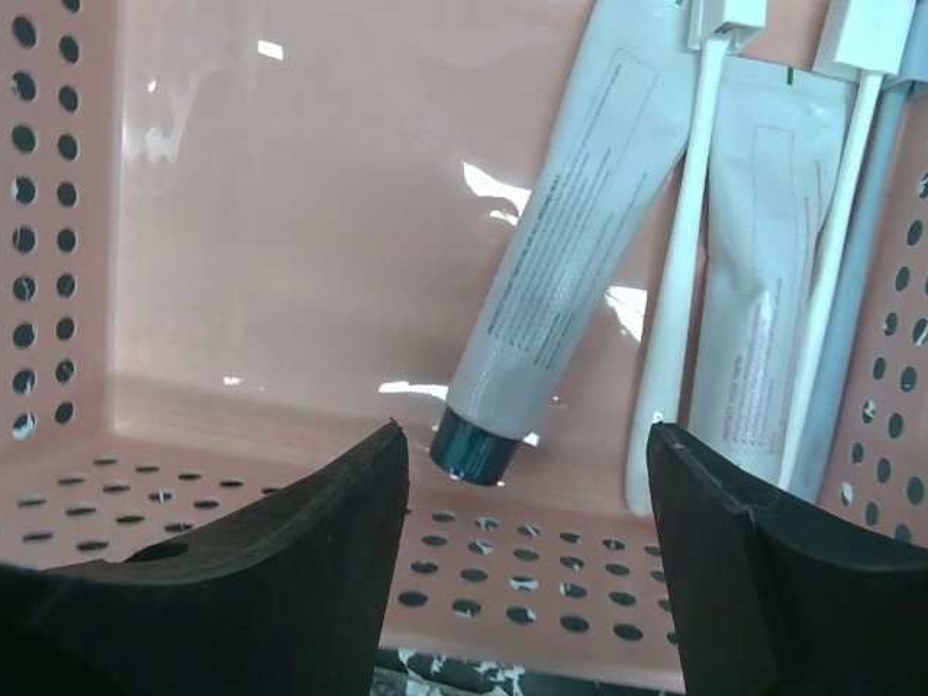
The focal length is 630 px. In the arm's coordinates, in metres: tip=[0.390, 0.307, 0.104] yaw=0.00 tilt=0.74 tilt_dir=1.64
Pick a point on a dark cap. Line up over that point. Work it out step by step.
Dark cap: at (470, 453)
Going straight down, the gripper lands at: (520, 387)
Error right in the image ≈ -0.016 m
Error up in the image ≈ -0.022 m
Image right, in the arm's axes = (cos(yaw), sin(yaw)) = (cos(0.00), sin(0.00)) = (1.000, 0.000)
Image up, in the arm's axes = (-sin(yaw), cos(yaw)) = (0.000, 1.000)
Move = error right × image right + error up × image up = -0.016 × (1.000, 0.000) + (-0.022) × (0.000, 1.000) = (-0.016, -0.022) m
Target = tip + move = (0.390, 0.307) + (-0.016, -0.022) = (0.374, 0.285) m
Distance to move = √((-0.016)² + (-0.022)²) = 0.027 m
Lined up before the move (within 0.02 m)? 0.027 ≥ 0.02, so no
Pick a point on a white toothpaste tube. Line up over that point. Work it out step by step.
White toothpaste tube: at (628, 100)
Going straight down, the gripper lands at: (520, 387)
Error right in the image ≈ 0.035 m
Error up in the image ≈ 0.090 m
Image right, in the arm's axes = (cos(yaw), sin(yaw)) = (cos(0.00), sin(0.00)) = (1.000, 0.000)
Image up, in the arm's axes = (-sin(yaw), cos(yaw)) = (0.000, 1.000)
Move = error right × image right + error up × image up = 0.035 × (1.000, 0.000) + 0.090 × (0.000, 1.000) = (0.035, 0.090) m
Target = tip + move = (0.390, 0.307) + (0.035, 0.090) = (0.425, 0.397) m
Distance to move = √(0.035² + 0.090²) = 0.097 m
Lined up before the move (within 0.02 m)? 0.097 ≥ 0.02, so no
